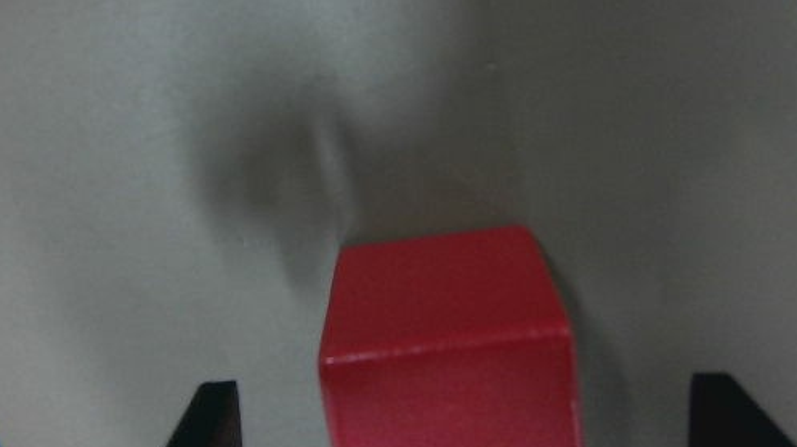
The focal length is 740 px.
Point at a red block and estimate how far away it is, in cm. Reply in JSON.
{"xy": [449, 366], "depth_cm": 14.3}
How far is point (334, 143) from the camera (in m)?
0.18
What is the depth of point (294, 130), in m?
0.18
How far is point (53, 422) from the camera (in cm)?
19.9
